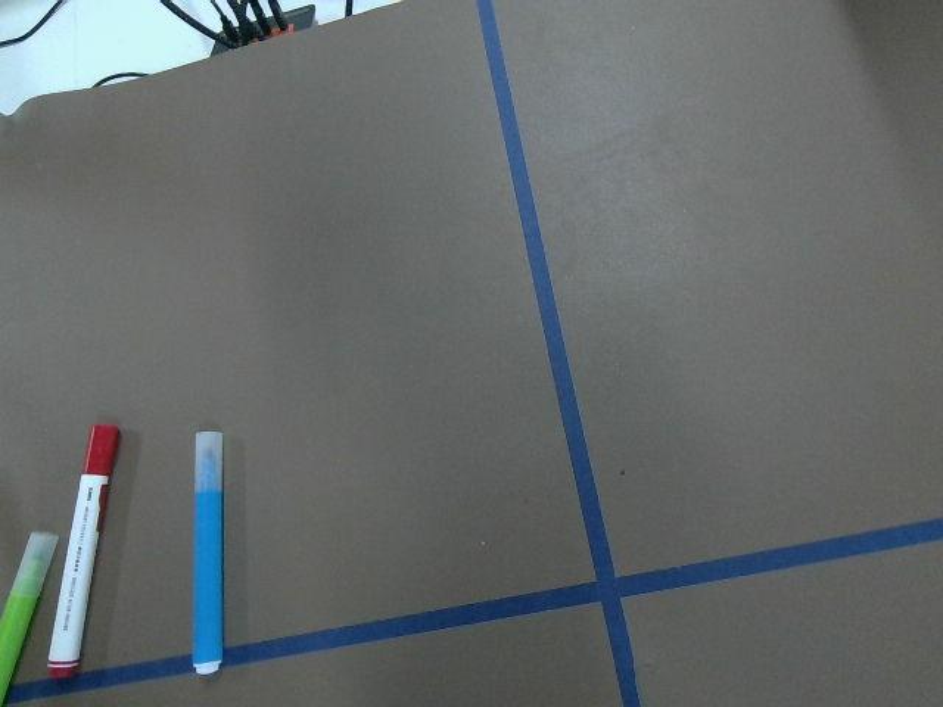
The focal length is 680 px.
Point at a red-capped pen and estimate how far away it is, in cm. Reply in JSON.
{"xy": [80, 567], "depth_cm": 39.7}
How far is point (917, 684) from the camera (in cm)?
32.3
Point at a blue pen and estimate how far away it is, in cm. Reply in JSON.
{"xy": [208, 553], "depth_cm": 38.9}
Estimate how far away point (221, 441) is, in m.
0.412
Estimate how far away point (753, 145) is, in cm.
40.5
